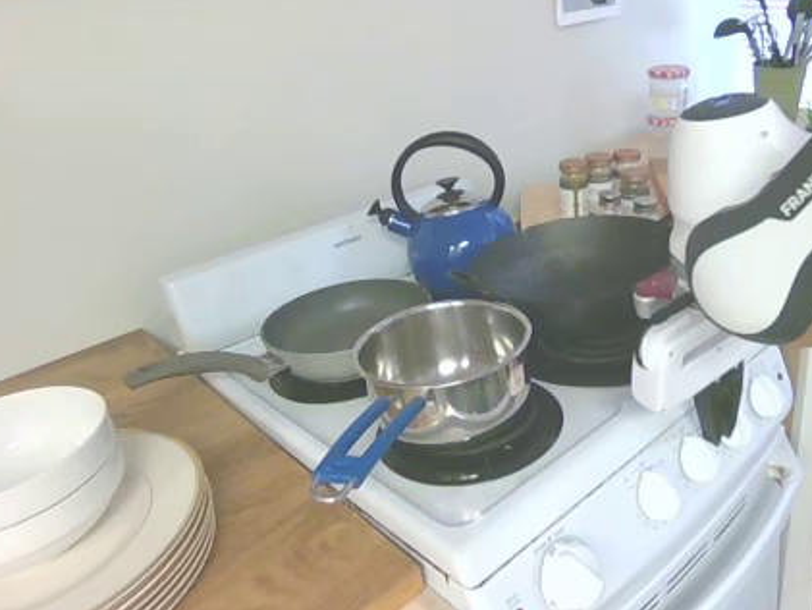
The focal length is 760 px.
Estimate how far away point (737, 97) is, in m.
0.60
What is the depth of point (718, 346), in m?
0.67
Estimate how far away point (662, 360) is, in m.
0.63
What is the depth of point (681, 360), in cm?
65.0
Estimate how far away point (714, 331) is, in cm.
66.6
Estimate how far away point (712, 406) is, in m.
0.72
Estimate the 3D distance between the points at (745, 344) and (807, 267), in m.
0.25
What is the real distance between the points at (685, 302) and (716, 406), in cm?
13.7
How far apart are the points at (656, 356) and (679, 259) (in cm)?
8.4
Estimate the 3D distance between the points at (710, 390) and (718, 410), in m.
0.03
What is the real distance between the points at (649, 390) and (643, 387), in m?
0.007
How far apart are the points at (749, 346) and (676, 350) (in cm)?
11.0
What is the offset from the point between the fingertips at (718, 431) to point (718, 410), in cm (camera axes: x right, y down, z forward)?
-1.0, -2.9, -3.6
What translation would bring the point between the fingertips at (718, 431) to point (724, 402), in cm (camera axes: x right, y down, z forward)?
-0.4, -3.6, -3.4
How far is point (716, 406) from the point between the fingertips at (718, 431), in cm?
5.5
